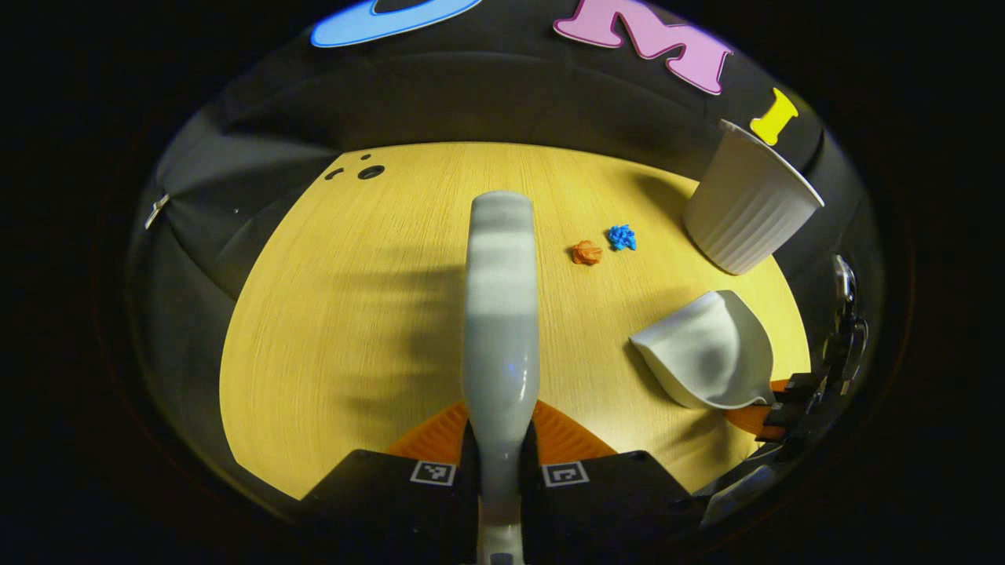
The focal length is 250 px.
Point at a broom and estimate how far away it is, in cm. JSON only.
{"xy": [499, 315], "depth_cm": 10.5}
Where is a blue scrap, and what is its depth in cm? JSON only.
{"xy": [622, 237], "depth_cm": 31.3}
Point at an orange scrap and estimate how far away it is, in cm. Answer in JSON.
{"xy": [587, 252], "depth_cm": 28.2}
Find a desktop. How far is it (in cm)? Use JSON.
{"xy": [352, 315], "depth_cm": 23.0}
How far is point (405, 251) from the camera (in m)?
0.281
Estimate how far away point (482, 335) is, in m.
0.103
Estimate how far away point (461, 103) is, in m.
0.342
